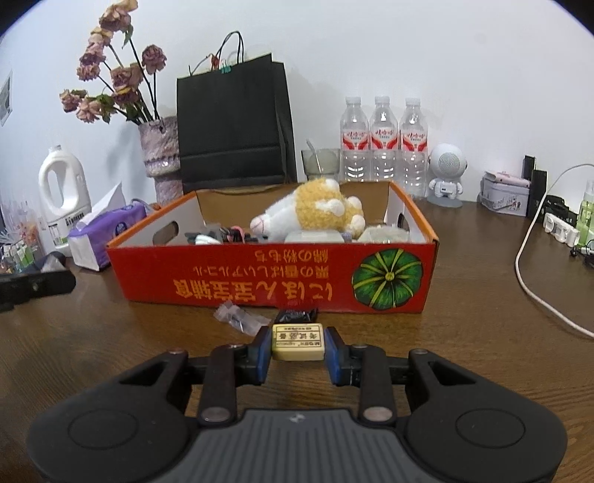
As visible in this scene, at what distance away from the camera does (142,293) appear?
27.0 cm

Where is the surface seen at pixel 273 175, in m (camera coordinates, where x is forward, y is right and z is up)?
(0.546, -0.052, 0.190)

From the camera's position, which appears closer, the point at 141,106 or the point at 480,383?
the point at 480,383

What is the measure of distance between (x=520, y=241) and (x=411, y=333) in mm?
326

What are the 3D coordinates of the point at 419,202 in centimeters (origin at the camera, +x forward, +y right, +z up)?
(53.9, 25.8, 13.9)

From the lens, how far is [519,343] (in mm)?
178

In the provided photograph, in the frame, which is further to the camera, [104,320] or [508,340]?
[104,320]

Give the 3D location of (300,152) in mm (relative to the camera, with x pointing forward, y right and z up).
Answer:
(614, 6, 273)

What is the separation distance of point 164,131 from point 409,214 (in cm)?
59.9

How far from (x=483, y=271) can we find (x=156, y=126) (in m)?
0.724

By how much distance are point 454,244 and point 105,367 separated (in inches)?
17.77

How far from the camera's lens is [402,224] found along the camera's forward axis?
316mm

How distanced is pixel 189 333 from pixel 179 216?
0.762ft

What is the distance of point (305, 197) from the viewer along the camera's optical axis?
29.2cm

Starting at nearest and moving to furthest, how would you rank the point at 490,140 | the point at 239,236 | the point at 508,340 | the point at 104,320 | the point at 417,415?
1. the point at 417,415
2. the point at 508,340
3. the point at 104,320
4. the point at 239,236
5. the point at 490,140

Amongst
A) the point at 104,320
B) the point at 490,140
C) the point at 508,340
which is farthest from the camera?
the point at 490,140

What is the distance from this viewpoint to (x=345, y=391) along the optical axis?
172 millimetres

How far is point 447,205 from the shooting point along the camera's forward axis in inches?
20.15

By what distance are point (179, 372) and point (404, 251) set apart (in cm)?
17.9

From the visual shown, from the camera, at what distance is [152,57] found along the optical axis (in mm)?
406

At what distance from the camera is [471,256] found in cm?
31.9

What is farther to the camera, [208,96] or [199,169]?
[199,169]

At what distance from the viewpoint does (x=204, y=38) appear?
51.0 cm
